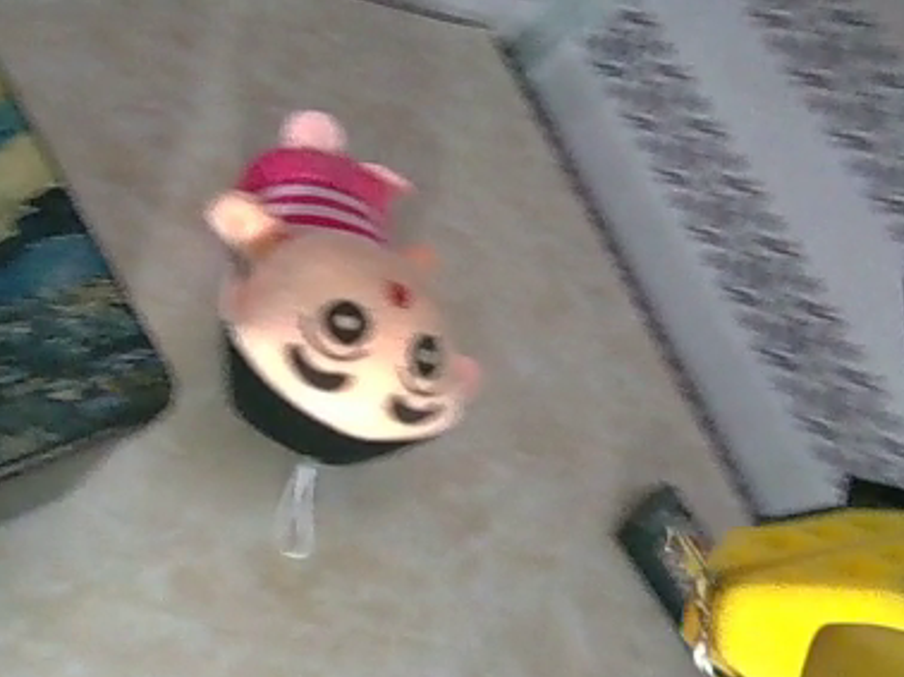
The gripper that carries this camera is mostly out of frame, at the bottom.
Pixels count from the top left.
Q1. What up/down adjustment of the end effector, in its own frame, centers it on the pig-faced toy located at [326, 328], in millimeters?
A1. down 108

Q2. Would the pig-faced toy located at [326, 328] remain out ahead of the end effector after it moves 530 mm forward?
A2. no

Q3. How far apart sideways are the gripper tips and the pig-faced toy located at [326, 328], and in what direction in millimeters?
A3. left 2

